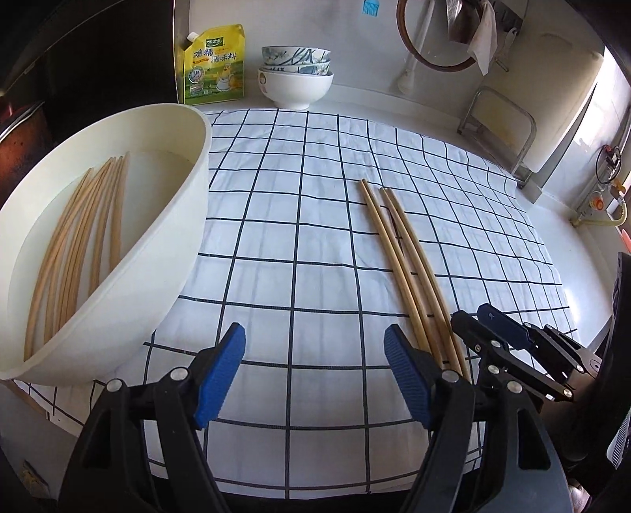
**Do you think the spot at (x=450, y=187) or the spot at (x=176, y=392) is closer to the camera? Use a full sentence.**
Of the spot at (x=450, y=187) and the spot at (x=176, y=392), the one in front from the camera's view is the spot at (x=176, y=392).

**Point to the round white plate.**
I don't see a round white plate.

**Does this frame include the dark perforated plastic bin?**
No.

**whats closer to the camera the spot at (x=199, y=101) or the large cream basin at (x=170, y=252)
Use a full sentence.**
Checking the spot at (x=199, y=101) against the large cream basin at (x=170, y=252), the one with less depth is the large cream basin at (x=170, y=252).

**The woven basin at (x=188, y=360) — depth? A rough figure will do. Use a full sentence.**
This photo doesn't show any woven basin.

